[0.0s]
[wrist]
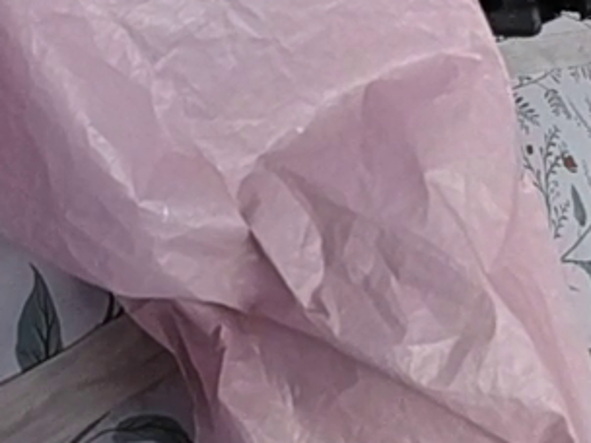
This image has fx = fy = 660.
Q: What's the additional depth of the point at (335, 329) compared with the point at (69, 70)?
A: 2.5 cm.
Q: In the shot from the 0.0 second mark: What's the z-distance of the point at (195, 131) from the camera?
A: 13.7 cm.
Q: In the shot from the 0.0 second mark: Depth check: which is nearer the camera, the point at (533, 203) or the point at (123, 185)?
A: The point at (123, 185).
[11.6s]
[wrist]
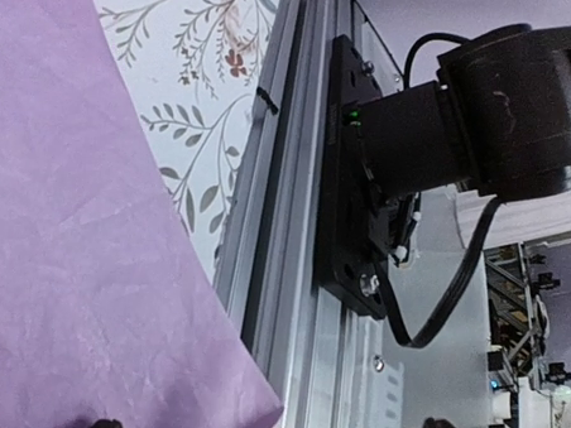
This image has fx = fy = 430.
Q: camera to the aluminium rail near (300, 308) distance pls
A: 18.1 cm.
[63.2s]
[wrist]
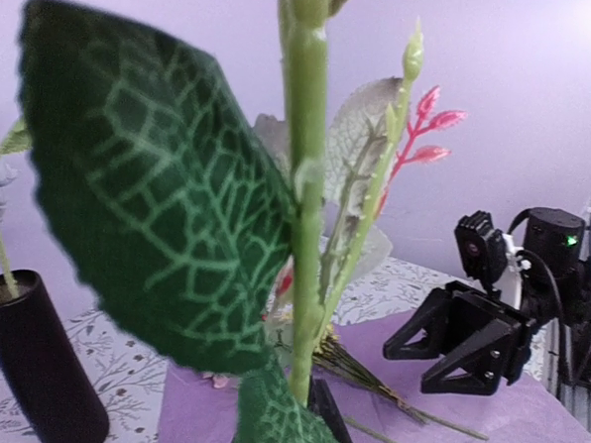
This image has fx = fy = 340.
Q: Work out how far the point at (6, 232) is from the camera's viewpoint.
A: 40.0 cm.
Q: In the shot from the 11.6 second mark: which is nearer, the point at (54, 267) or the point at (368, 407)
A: The point at (54, 267).
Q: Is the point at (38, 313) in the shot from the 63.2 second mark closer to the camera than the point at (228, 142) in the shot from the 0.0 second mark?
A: No.
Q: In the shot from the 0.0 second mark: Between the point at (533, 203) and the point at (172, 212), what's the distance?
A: 10.2 cm.
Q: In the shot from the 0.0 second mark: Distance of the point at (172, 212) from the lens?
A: 13.3 cm.
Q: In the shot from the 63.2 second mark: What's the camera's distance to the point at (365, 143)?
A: 9.1 cm.
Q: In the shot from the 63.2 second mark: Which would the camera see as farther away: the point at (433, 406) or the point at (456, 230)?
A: The point at (433, 406).
